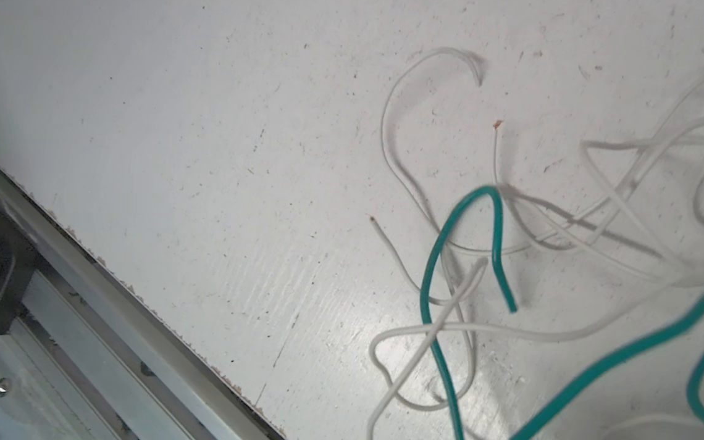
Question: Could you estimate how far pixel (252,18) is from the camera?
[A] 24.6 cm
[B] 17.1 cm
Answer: A

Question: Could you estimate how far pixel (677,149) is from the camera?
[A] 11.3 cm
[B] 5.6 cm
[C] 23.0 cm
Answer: A

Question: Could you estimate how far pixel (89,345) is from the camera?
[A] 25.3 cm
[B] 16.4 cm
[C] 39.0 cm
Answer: A

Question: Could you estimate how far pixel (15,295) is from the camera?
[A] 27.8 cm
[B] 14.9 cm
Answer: A

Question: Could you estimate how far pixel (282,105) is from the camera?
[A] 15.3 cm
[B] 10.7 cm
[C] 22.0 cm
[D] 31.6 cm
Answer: C

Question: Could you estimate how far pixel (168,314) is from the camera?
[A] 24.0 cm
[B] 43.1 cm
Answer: A

